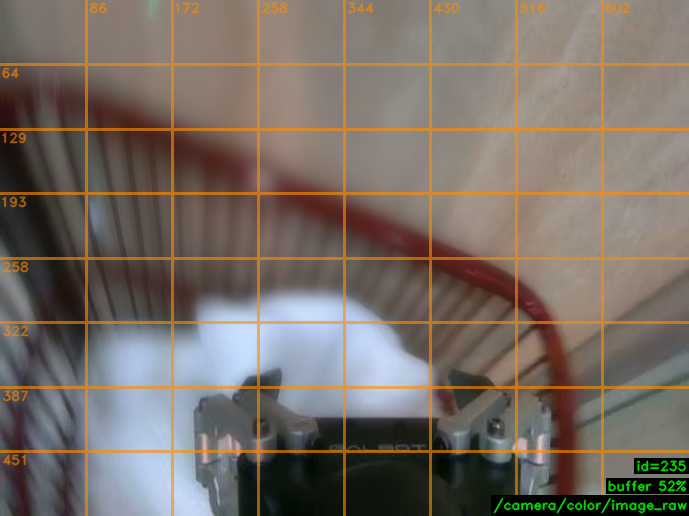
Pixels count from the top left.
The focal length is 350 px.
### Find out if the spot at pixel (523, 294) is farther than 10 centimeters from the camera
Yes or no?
yes

